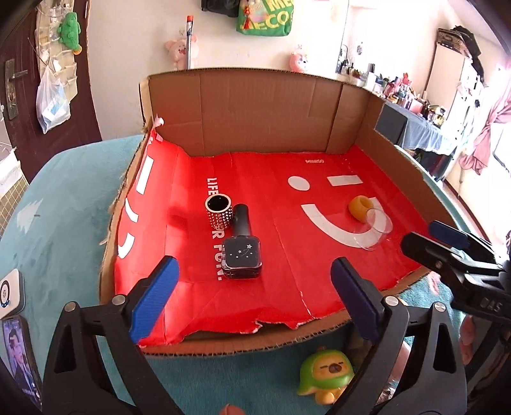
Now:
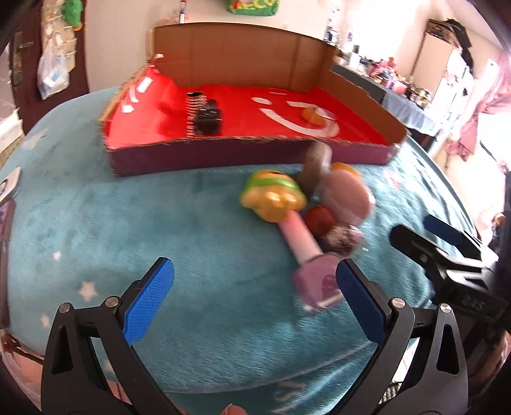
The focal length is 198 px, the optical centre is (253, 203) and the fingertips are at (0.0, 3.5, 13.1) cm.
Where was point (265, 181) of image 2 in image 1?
[322, 383]
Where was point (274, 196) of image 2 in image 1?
[330, 397]
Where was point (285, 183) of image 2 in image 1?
[342, 382]
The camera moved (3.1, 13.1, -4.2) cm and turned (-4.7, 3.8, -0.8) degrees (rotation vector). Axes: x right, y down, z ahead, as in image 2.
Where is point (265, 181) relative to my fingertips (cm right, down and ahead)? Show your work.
In image 1: (322, 383)
Lens distortion: too large to triangulate
Estimated depth ≈ 14.1 cm
Right of the camera = (x − centre x) × depth / focal length = (265 − 253) × 14.1 / 198 = 0.9 cm
Down from the camera = (y − centre y) × depth / focal length = (181 − 203) × 14.1 / 198 = -1.6 cm
From the fingertips = (right, down, depth) − fingertips = (0.9, -1.6, 14.1) − (0.0, 3.5, 13.1) = (0.9, -5.1, 1.0) cm
Would closing now pinch that exact spot? no
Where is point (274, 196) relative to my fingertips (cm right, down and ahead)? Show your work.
In image 1: (330, 397)
Lens distortion: too large to triangulate
Estimated depth ≈ 13.3 cm
Right of the camera = (x − centre x) × depth / focal length = (274 − 253) × 13.3 / 198 = 1.4 cm
Down from the camera = (y − centre y) × depth / focal length = (196 − 203) × 13.3 / 198 = -0.5 cm
From the fingertips = (right, down, depth) − fingertips = (1.4, -0.5, 13.3) − (0.0, 3.5, 13.1) = (1.4, -4.0, 0.2) cm
Would closing now pinch that exact spot? no
